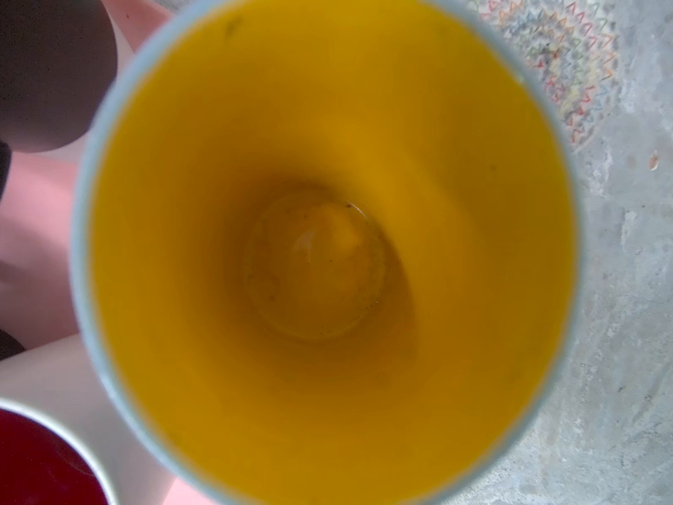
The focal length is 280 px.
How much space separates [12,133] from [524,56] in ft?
0.792

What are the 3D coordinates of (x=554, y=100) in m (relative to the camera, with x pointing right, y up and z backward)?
(0.127, 0.082, -0.179)

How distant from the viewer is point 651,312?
0.200 m

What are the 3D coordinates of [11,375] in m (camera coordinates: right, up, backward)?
(-0.105, -0.037, -0.084)

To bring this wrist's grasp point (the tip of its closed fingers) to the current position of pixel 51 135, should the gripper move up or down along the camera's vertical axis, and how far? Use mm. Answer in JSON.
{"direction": "up", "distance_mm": 99}

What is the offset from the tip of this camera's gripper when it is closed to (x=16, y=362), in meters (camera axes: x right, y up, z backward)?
(-0.112, 0.019, -0.006)

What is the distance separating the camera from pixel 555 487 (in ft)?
0.632

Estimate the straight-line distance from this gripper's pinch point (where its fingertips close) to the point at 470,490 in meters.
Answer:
0.162

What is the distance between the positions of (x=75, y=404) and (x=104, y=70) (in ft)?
0.380

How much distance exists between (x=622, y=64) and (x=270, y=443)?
10.82 inches

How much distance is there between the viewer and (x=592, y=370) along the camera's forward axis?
0.639 feet

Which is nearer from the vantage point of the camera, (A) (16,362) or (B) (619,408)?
(A) (16,362)

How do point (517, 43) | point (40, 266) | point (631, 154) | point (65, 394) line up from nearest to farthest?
point (65, 394), point (40, 266), point (517, 43), point (631, 154)

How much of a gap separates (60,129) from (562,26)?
0.257m

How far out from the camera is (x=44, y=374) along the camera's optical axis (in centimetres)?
8.8

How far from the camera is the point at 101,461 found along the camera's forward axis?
0.249 feet

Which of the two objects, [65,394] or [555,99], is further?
[555,99]

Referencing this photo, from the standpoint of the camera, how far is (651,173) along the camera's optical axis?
0.198m

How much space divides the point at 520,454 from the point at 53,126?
297mm

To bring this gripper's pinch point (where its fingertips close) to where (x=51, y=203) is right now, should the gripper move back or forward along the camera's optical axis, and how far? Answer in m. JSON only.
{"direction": "forward", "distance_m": 0.052}

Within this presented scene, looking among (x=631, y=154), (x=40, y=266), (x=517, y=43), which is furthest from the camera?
(x=631, y=154)

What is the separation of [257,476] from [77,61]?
136mm

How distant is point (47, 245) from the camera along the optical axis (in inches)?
5.63

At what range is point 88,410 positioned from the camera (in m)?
0.083

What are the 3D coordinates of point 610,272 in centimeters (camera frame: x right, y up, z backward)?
(18.0, -1.3, -19.5)

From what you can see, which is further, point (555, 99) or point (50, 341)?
point (555, 99)

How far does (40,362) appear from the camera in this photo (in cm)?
9.5
